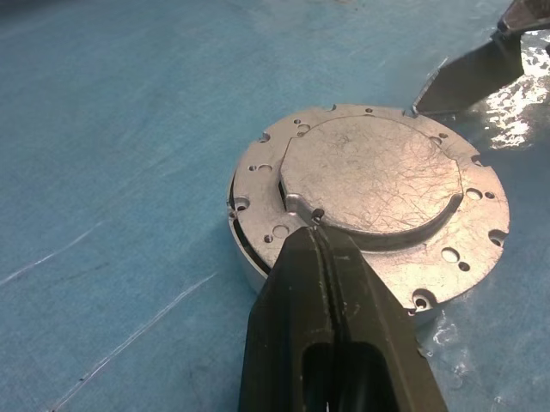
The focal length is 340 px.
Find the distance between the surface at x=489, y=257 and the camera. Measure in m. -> 0.106 meters
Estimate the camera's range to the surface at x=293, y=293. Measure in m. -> 0.066 meters
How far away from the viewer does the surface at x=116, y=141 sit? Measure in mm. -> 196 millimeters
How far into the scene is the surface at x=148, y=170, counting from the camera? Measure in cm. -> 18.0 centimeters
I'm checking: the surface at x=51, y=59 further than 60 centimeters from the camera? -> No
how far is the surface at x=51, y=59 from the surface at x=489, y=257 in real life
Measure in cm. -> 33.2 centimeters
